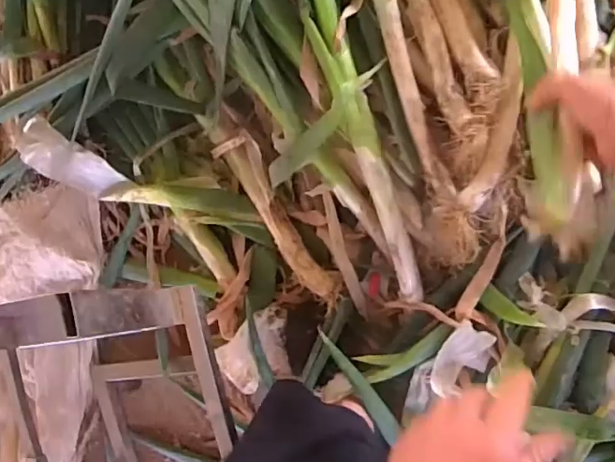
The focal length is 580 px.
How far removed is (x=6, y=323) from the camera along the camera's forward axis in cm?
70.9

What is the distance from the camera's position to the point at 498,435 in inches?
11.20

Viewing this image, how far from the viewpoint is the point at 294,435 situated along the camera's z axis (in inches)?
21.49

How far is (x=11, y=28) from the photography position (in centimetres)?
76.1

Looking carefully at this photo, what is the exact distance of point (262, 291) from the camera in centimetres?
75.7

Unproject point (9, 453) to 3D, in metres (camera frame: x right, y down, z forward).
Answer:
(-0.568, 0.428, 0.912)

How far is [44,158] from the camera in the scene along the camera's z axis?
2.477 ft

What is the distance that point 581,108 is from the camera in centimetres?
40.7

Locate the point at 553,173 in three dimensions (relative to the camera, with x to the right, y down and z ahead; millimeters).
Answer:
(198, -43, 435)

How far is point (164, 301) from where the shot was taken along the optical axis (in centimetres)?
61.1

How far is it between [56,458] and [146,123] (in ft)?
1.790

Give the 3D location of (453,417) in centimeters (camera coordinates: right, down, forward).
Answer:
(7.8, 10.9, 31.2)

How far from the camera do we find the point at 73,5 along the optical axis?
83.8 cm
